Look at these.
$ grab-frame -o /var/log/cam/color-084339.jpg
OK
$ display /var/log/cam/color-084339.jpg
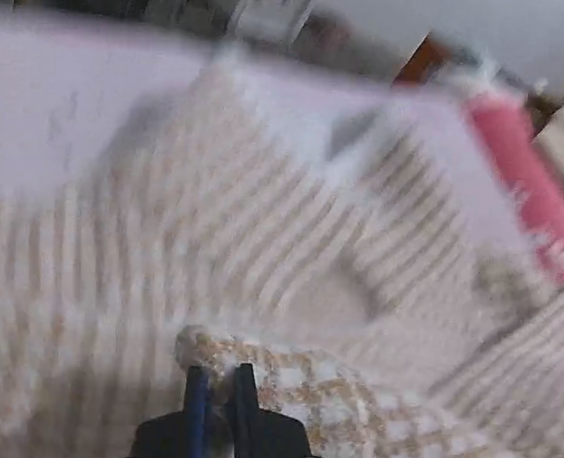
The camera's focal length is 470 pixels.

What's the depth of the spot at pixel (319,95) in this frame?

Approximately 0.389 metres.

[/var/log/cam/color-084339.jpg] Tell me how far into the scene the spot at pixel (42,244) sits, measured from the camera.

Approximately 0.190 metres.

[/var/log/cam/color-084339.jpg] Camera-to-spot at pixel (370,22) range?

Approximately 1.651 metres.

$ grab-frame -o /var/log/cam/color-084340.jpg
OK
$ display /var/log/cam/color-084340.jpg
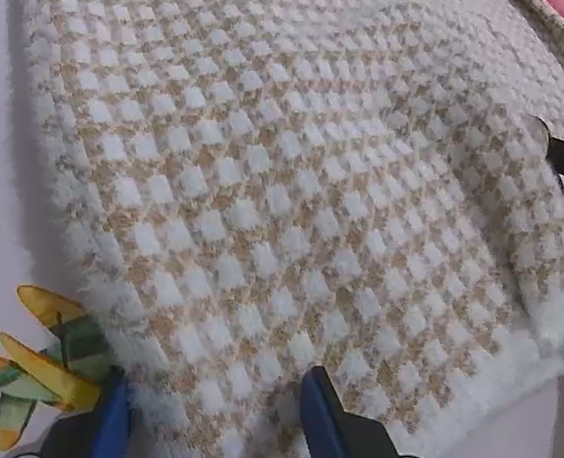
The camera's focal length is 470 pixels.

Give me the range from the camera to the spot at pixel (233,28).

Approximately 0.162 metres.

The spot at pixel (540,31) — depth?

Approximately 0.349 metres.

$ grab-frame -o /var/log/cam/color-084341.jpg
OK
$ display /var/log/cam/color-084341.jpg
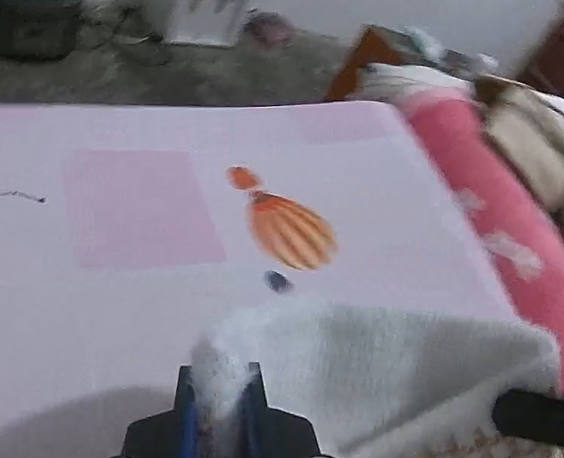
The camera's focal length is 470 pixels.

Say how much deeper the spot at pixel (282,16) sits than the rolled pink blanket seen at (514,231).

Approximately 1.166 metres.

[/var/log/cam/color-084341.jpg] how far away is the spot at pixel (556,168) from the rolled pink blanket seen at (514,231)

Approximately 0.113 metres.

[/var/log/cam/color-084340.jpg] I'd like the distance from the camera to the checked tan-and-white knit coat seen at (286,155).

Approximately 0.140 metres.

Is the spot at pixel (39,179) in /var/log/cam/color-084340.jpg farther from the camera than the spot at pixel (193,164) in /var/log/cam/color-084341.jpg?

Nope.

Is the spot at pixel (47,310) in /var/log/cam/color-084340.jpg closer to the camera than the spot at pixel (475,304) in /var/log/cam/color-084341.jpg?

Yep.

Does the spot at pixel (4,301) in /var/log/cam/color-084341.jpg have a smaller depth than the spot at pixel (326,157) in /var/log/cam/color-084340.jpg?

Nope.

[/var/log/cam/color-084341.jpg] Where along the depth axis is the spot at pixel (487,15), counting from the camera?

Approximately 1.958 metres.

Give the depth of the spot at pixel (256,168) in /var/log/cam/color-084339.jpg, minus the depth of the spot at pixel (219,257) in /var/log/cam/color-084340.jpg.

0.130 metres.

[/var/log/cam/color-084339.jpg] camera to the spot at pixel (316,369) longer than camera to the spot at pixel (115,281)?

Nope.

